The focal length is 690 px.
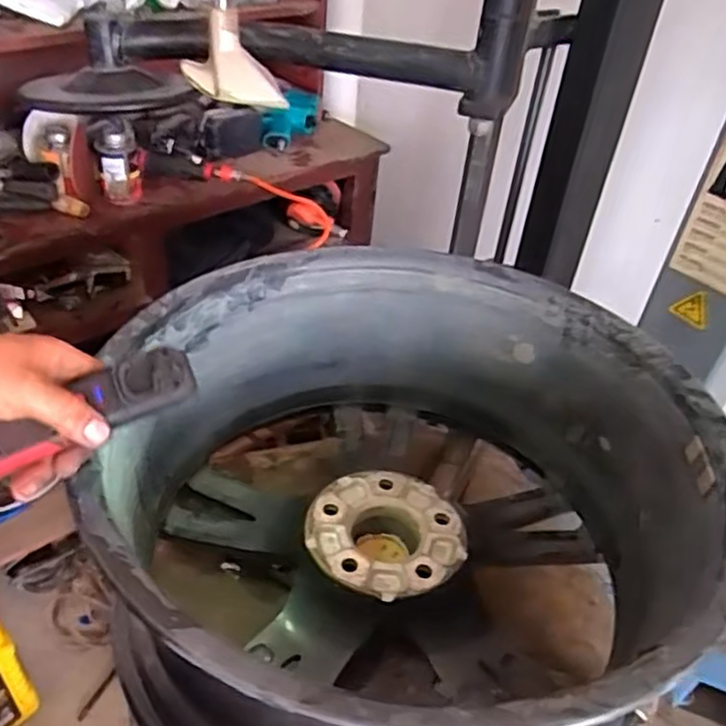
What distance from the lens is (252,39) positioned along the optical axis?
0.947m

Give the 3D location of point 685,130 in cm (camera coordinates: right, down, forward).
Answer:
(54.0, -38.7, 123.4)

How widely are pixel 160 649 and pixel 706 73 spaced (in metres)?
1.140

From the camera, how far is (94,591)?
1402 mm

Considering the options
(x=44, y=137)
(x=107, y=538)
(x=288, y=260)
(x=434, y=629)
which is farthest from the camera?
(x=44, y=137)

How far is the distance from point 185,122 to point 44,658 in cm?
108.5

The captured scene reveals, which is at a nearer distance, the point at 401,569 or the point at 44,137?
the point at 401,569

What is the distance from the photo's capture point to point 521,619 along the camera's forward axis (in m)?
0.681

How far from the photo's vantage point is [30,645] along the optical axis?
1340mm

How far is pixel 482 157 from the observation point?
3.314 ft

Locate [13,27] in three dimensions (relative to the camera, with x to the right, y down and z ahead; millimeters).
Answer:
(-552, -523, 1101)

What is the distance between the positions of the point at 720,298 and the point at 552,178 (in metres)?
0.449

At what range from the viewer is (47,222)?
1076 millimetres

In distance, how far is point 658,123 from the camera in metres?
1.247

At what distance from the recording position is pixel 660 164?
1.297 m

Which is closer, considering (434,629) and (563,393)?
(434,629)

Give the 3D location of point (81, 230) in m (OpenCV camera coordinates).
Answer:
(-0.443, -0.205, 1.080)

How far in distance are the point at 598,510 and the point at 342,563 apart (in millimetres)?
268

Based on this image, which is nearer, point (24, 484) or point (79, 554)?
point (24, 484)

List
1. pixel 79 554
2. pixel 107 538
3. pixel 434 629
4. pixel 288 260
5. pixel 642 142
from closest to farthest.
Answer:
pixel 107 538
pixel 434 629
pixel 288 260
pixel 642 142
pixel 79 554

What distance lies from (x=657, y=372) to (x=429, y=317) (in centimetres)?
24.0

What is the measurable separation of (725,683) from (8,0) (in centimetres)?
159.9

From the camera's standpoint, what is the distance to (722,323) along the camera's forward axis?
871mm
